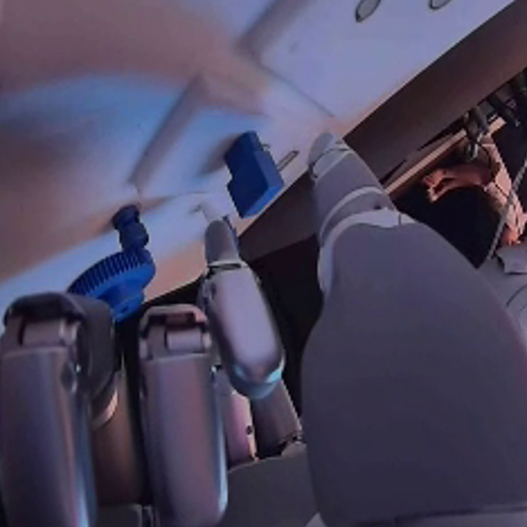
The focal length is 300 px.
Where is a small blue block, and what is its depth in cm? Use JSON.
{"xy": [253, 167], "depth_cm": 12.7}
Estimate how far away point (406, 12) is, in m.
0.111
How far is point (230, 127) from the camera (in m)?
0.118
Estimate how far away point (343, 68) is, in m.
0.129
